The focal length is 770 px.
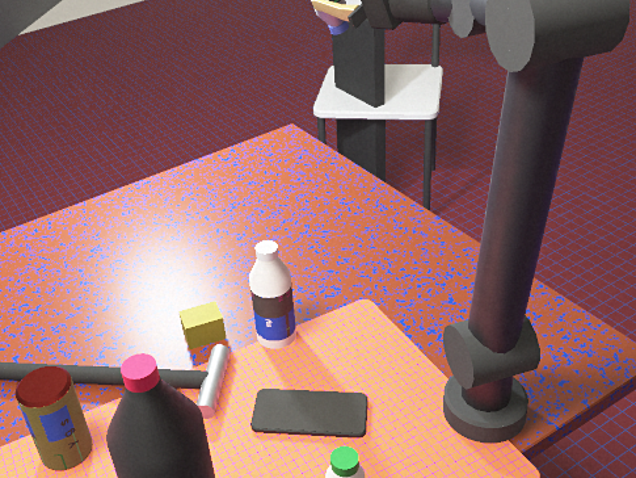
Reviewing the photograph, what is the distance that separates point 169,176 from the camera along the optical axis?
1502 millimetres

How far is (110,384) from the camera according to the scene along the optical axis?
103.7cm

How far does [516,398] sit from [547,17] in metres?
0.512

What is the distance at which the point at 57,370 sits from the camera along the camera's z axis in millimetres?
904

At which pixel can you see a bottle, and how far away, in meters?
(272,297), 1.036 meters

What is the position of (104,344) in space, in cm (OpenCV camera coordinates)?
(-31.6, 15.6, 111.7)

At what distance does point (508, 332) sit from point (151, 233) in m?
0.712

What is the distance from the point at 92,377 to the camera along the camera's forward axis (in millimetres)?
1035

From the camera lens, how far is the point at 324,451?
3.094ft

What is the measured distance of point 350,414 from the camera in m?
0.978

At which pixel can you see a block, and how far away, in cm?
[202, 325], 108.3 cm

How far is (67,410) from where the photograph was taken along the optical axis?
889 mm

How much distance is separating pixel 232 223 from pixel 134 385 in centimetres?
74.1

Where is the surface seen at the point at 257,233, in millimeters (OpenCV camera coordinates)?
(-105, -10, 1327)

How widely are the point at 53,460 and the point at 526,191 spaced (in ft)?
2.080

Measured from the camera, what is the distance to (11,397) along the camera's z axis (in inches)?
40.93
